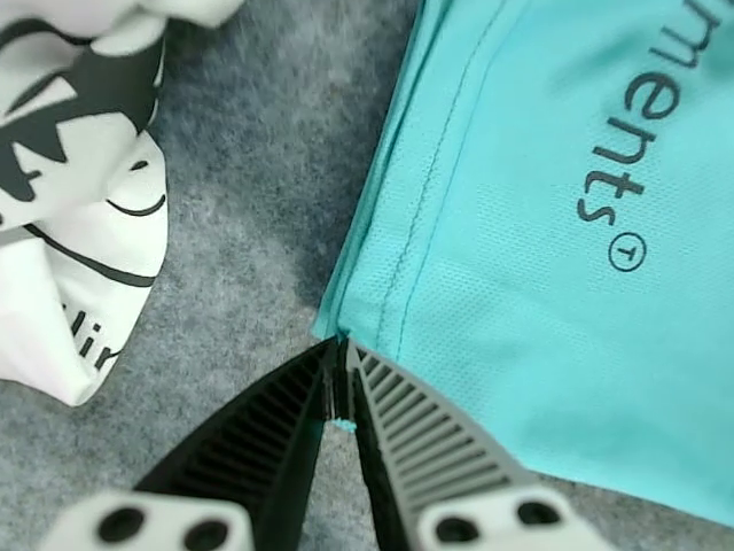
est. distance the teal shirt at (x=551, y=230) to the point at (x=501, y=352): 3.7 cm
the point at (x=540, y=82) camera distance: 13.6 cm
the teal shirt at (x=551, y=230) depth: 14.5 cm
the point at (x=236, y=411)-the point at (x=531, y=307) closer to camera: the point at (x=236, y=411)
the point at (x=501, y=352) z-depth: 15.0 cm
